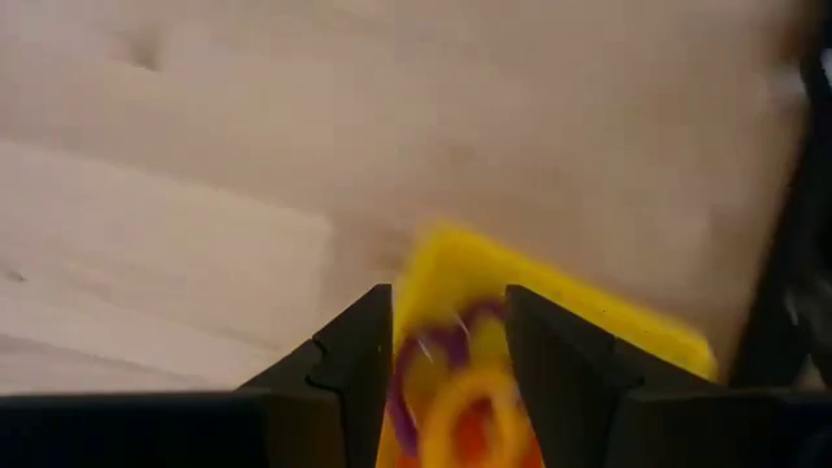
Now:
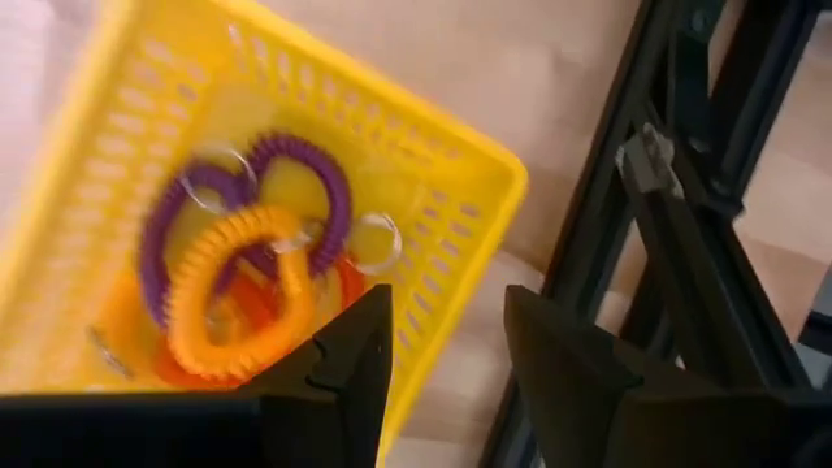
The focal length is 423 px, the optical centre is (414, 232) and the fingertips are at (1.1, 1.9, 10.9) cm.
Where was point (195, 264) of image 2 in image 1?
[437, 410]
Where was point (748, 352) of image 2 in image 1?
out of view
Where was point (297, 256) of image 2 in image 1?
[505, 403]
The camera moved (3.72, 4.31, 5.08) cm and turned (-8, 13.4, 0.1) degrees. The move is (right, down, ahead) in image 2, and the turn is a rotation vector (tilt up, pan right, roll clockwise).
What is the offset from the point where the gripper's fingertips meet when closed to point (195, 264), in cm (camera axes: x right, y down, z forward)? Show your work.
In image 1: (437, 410)
Lens distortion: small
Without the rotation = (437, 410) rotated by (8, -13.4, -0.1) degrees = (339, 346)
Shift in x = 339 − 195 = 144 px
Pixels from centre = 339 − 414 = -75 px
Depth = (focal length × move right − pixels from centre × move ahead) ÷ shift = (423 × 3.72 − (-75) × 5.08) ÷ 144 = (1573.56 − (-381)) ÷ 144 = 1954.56 ÷ 144 = 13.6 cm
Right of the camera = (x − centre x) × depth ÷ focal length = (195 − 414) × 13.6 ÷ 423 = -7.0 cm
Down from the camera = (y − centre y) × depth ÷ focal length = (264 − 232) × 13.6 ÷ 423 = 1.0 cm
From the fingertips = (right, down, depth) − fingertips = (-7.0, 1.0, 13.6) − (1.1, 1.9, 10.9) = (-8.1, -0.9, 2.7) cm
Between the fingers? no
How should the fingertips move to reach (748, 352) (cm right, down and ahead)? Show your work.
In image 1: out of view, so can't triangulate
Estimated depth ≈ 11.1 cm
Right of the camera = (x − centre x) × depth ÷ focal length = (748 − 414) × 11.1 ÷ 423 = 8.8 cm
Down from the camera = (y − centre y) × depth ÷ focal length = (352 − 232) × 11.1 ÷ 423 = 3.1 cm
From the fingertips = (right, down, depth) − fingertips = (8.8, 3.1, 11.1) − (1.1, 1.9, 10.9) = (7.7, 1.2, 0.2) cm
Between the fingers? no
